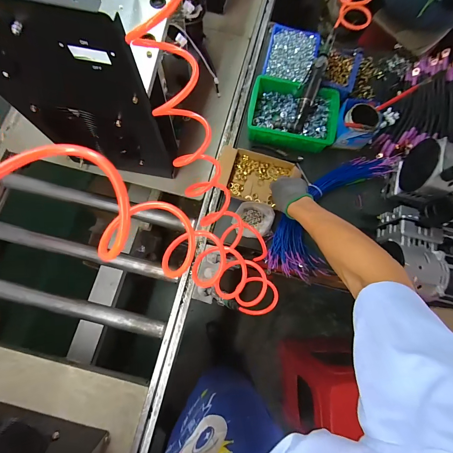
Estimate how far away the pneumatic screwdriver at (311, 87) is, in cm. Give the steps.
Edge pixels: (332, 28), (296, 133)
Physical size across the view ~ 31.3 cm
Apparent size = sqrt((332 - 296)**2 + (133 - 28)**2) = 111 px
Focal length ~ 260 px
Distance from the camera = focal length * physical size / apparent size = 260 * 31.3 / 111 = 73.3 cm
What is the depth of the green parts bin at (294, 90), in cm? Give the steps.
Edge pixels: (248, 106), (337, 124)
Physical size across the view ~ 26.7 cm
Apparent size = sqrt((337 - 248)**2 + (124 - 106)**2) = 91 px
Distance from the camera = focal length * physical size / apparent size = 260 * 26.7 / 91 = 76.3 cm
